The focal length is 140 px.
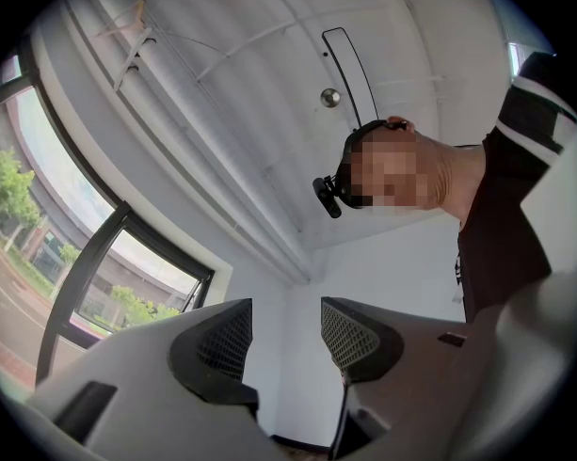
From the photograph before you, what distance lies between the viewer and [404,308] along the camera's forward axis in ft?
3.558

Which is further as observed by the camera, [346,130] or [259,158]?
[259,158]

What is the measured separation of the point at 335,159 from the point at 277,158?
2.683 feet

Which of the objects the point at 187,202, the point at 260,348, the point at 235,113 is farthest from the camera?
the point at 235,113

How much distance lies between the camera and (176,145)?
0.579 meters

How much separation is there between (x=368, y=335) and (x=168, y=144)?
1.018 m

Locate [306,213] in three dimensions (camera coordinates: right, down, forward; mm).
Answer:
(327, -319, 2569)

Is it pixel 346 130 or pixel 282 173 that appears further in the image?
pixel 282 173

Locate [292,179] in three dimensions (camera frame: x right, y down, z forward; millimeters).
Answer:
(58, -781, 2087)

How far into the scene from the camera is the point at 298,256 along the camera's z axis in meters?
1.310

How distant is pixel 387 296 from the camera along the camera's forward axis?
1242 millimetres

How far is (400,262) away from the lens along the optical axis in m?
1.379

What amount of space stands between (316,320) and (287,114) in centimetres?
246.3

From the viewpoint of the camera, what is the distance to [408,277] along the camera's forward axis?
1.237 meters

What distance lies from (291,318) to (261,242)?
1.130 meters

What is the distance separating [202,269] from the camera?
110.3cm

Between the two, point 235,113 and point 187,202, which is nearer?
point 187,202

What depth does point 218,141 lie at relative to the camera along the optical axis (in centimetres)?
60.1

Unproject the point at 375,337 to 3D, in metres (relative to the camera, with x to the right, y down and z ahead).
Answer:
(0.037, 0.045, 0.046)

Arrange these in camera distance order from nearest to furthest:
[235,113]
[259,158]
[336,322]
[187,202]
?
[336,322] → [187,202] → [235,113] → [259,158]

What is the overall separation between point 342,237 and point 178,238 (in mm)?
1999

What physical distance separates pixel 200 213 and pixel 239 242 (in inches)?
16.73

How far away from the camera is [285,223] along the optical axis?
3.506 ft
